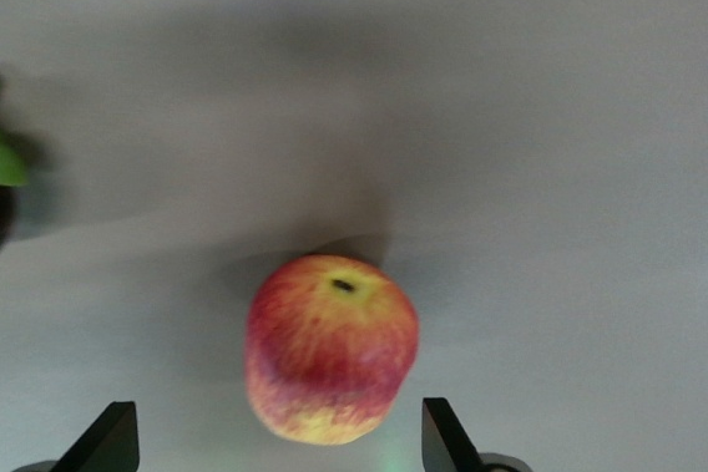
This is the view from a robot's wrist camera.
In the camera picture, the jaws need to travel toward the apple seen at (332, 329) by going up.
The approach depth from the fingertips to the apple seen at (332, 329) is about 0.005 m.
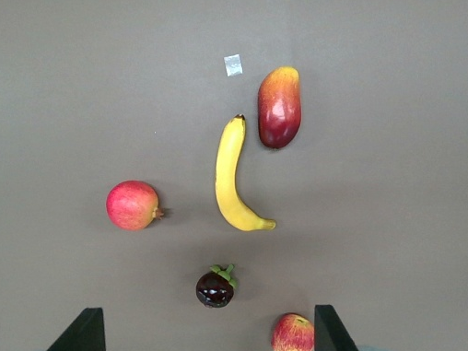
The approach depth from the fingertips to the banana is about 0.393 m.
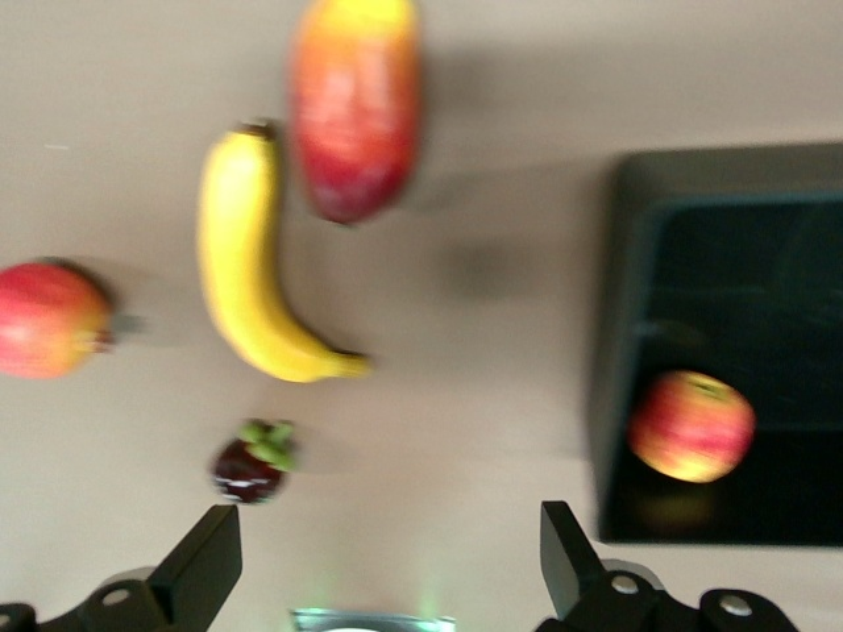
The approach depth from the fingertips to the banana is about 0.136 m.
